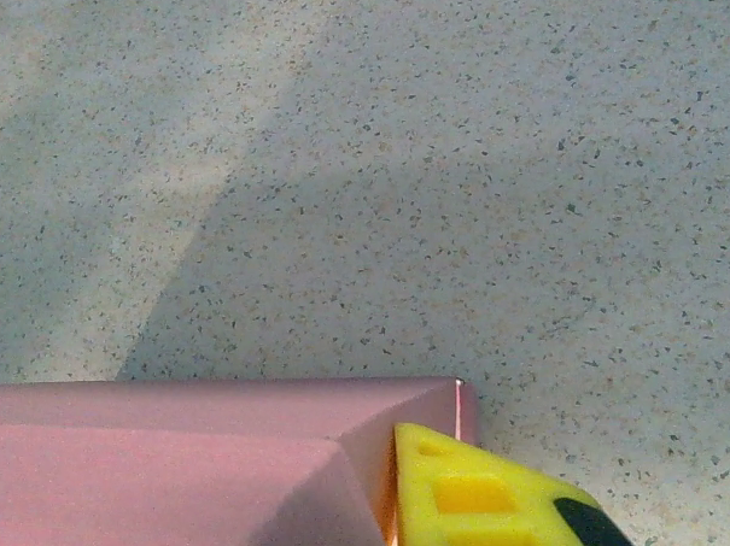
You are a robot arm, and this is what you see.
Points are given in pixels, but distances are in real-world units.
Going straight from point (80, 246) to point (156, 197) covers 0.059m.
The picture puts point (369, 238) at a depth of 0.234m.
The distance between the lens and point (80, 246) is 0.293m.
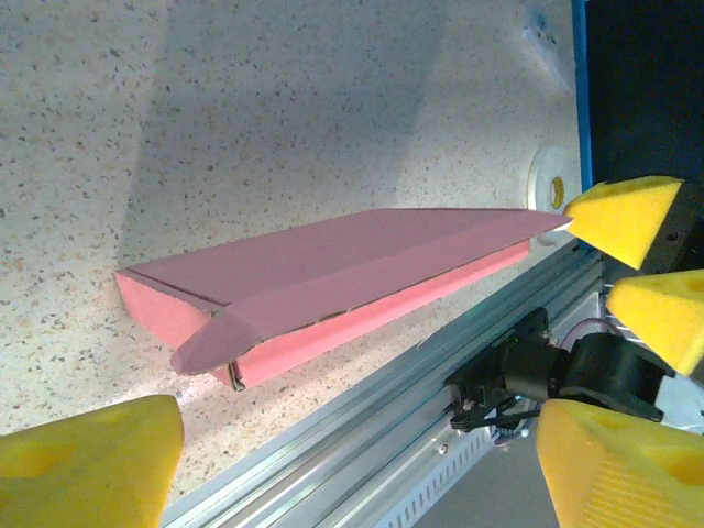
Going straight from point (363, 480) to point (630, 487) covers 0.340m.
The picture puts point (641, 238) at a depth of 0.255m.
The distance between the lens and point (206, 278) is 0.172m.
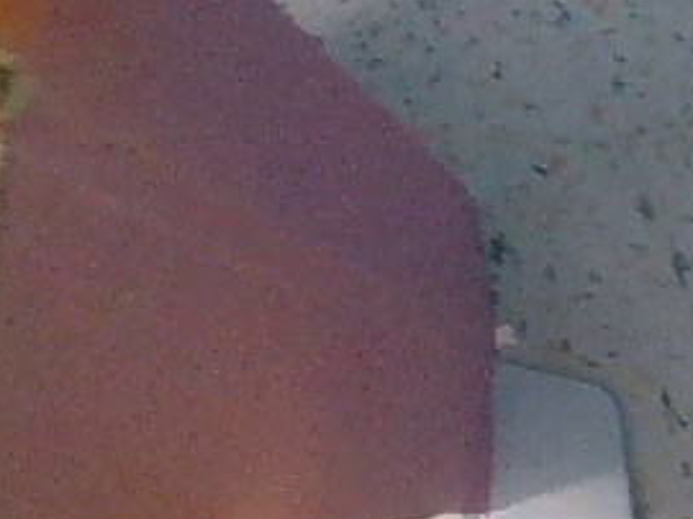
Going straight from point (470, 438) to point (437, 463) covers 0.013m.
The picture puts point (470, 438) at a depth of 0.161m.
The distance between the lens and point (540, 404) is 0.168m.
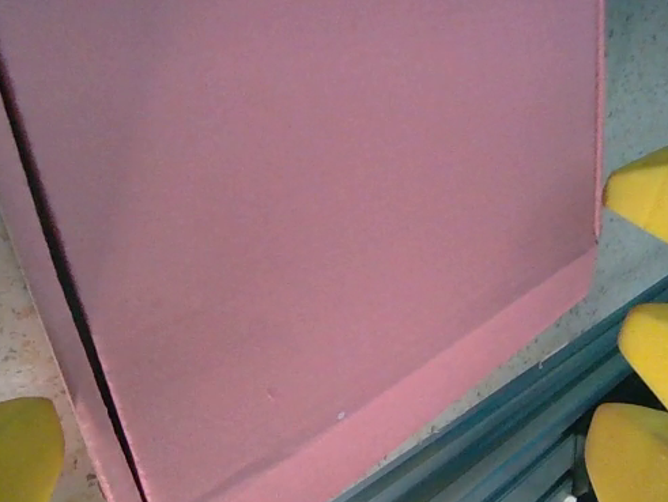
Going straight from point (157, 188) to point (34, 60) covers 0.029m.
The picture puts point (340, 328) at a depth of 0.134m.
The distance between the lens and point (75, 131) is 0.088m.
